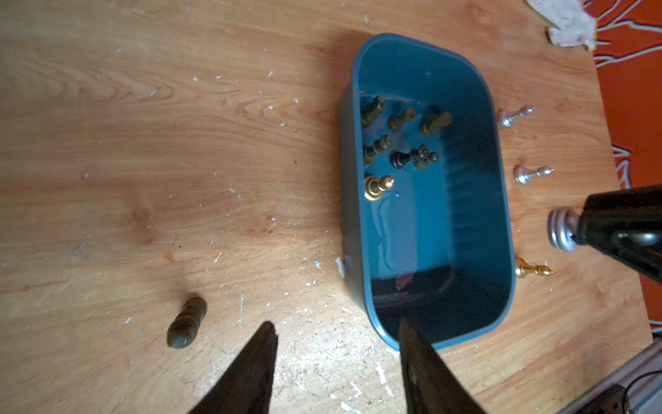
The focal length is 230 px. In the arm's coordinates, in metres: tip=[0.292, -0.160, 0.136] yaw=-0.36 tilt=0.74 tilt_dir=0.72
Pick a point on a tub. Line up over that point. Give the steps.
Tub: pixel (410, 221)
Where the gripper would land: (281, 284)
Offset right in the picture ~ 0.142 m
Offset up in the picture ~ 0.054 m
Picture right, in the arm's axes = (cos(yaw), sin(yaw)) = (cos(-0.36), sin(-0.36)) = (0.936, -0.352)
Picture up, in the arm's axes = (-sin(yaw), cos(yaw)) = (0.352, 0.936)
Move = offset right * picture right + offset up * picture up = 0.142 * (0.936, -0.352) + 0.054 * (0.352, 0.936) = (0.152, 0.001) m
Goal = tip + move = (0.292, -0.160) + (0.152, 0.001) = (0.444, -0.159) m
Distance to move = sqrt(0.152**2 + 0.001**2) = 0.152 m
Lined up before the move (within 0.02 m)? 0.152 >= 0.02, so no
